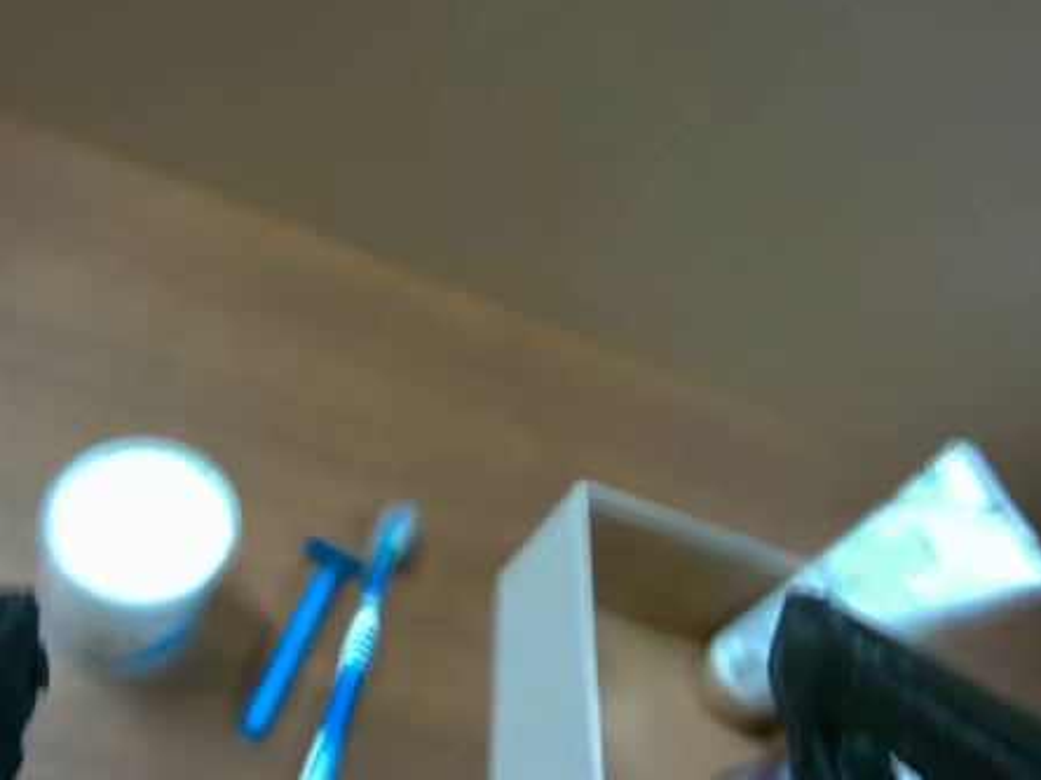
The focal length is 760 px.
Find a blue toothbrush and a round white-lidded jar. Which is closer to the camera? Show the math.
Blue toothbrush: at (397, 523), depth ≈ 45.8 cm
Round white-lidded jar: at (141, 523), depth ≈ 33.6 cm
Depths: 33.6 < 45.8
Closer to the camera: round white-lidded jar
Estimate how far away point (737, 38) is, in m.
0.519
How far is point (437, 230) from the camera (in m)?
0.645
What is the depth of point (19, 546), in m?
0.388
